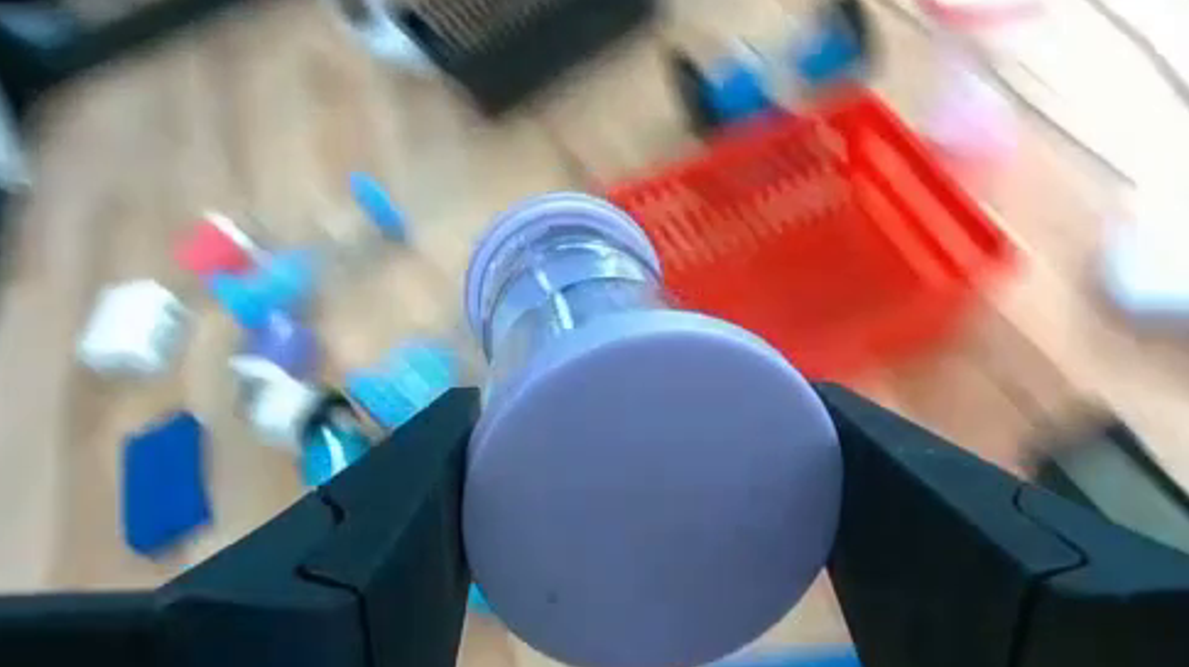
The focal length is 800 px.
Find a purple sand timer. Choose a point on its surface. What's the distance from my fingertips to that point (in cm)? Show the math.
Where the fingertips would meet: pixel (659, 429), depth ≈ 10.9 cm
Purple sand timer: pixel (653, 457), depth ≈ 8.7 cm
Forward = object depth - fingertip depth = 8.7 - 10.9 = -2.2 cm
Right of the fingertips ≈ -0.3 cm
Down from the fingertips ≈ -0.1 cm
Total distance = √(forward² + right² + down²) = √((-2.2)² + (-0.3)² + (-0.1)²) = 2.2 cm
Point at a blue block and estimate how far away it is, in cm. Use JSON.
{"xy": [163, 449], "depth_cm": 38.2}
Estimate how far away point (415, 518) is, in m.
0.07
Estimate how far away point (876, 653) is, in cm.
8.5
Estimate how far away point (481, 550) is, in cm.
8.6
